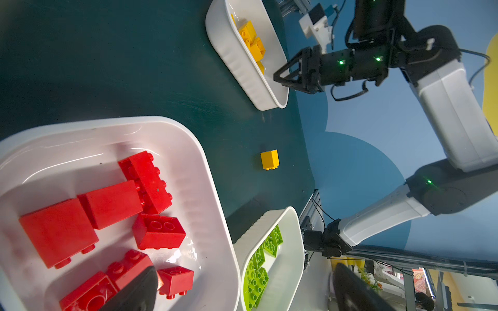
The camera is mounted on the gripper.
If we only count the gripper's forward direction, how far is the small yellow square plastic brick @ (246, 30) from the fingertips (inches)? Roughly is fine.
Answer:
16 inches
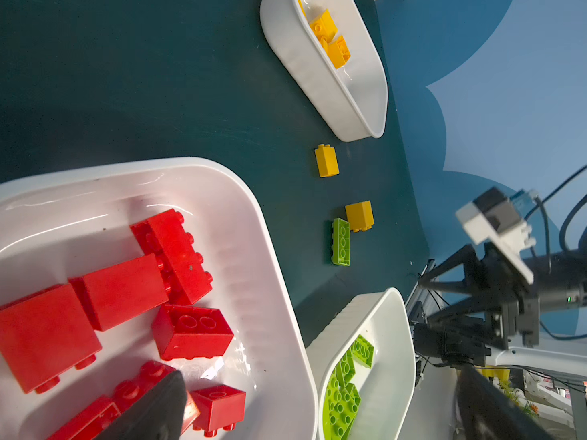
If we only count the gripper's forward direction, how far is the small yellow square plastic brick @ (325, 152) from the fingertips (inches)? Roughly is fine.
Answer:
13 inches
